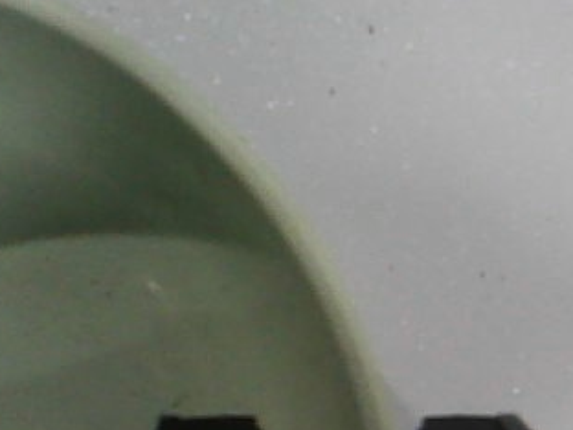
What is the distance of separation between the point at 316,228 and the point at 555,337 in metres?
0.045

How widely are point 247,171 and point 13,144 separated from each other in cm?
3.8

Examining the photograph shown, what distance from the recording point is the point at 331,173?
0.157 m

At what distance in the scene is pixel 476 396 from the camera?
0.504 ft

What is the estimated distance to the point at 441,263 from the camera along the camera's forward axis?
0.509 ft

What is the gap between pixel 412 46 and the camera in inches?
6.18

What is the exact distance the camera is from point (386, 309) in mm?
156

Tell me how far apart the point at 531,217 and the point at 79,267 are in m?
0.078

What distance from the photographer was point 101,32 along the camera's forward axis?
0.525 ft

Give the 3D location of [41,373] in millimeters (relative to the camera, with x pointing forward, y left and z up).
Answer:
(158, 42, -28)

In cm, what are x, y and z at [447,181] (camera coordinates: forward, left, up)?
(15.6, -2.8, 0.6)

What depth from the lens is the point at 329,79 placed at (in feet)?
0.518

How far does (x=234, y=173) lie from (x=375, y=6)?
3.8 cm

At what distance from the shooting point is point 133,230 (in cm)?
15.6

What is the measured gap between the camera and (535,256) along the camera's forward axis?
0.504ft

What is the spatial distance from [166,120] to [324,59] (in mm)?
30

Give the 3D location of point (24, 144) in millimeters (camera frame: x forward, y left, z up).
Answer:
(147, 42, 11)
